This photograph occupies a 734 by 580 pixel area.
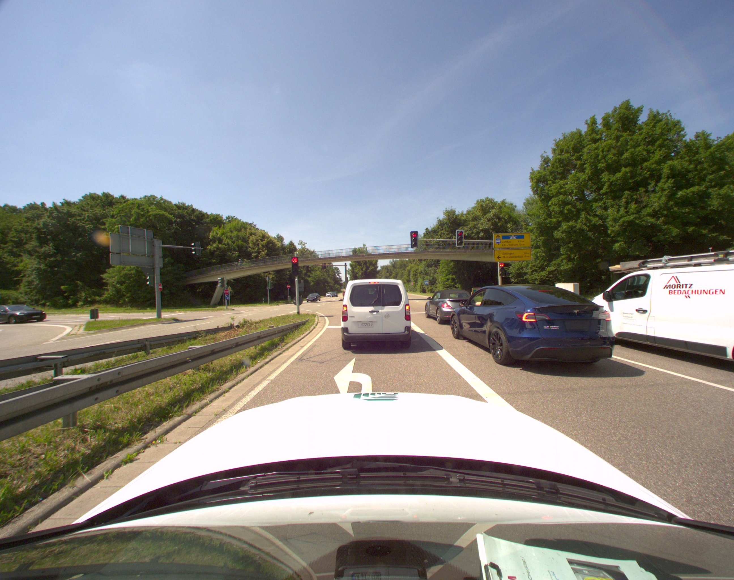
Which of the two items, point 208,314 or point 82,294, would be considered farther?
point 82,294

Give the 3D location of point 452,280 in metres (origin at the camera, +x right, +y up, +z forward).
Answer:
(13.48, 1.28, 46.03)

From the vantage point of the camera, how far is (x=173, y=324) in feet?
53.7

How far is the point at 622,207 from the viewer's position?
17175 mm

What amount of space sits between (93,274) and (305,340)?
197 feet

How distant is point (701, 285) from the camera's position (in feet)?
16.9

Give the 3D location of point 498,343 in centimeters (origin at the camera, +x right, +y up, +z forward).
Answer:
(255, -110, 554)

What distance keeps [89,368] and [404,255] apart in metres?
33.6

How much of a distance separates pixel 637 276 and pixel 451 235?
32.0 metres

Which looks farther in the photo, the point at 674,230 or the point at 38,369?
the point at 674,230

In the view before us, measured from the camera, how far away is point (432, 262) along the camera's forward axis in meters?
58.2

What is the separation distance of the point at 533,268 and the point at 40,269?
7143cm

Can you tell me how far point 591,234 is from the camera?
777 inches

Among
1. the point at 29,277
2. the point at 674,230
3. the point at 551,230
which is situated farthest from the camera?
the point at 29,277

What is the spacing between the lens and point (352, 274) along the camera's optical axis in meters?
48.6

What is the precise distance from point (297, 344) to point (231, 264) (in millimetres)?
52623

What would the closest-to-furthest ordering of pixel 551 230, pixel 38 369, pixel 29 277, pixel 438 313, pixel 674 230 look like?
pixel 38 369 < pixel 438 313 < pixel 674 230 < pixel 551 230 < pixel 29 277

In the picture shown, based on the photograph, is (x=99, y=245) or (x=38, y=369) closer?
(x=38, y=369)

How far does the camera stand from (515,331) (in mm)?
4978

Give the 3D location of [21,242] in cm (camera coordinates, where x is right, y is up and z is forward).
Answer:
(-6677, 855, 5232)

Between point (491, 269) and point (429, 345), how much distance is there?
148 ft

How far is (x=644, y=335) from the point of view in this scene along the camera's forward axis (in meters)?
6.15

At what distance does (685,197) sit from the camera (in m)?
15.7
